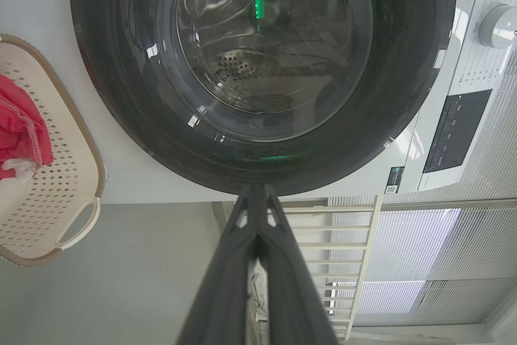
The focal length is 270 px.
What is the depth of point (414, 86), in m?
0.35
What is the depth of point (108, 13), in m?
0.33
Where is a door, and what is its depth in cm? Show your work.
Location: (126, 68)
Edges: (90, 77), (435, 77)
Apparent span = 435 - 90 = 345 px
Real span ≈ 47.0 cm
Depth = focal length × real span / apparent span = 270 × 47.0 / 345 = 36.8 cm
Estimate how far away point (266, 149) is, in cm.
44.0
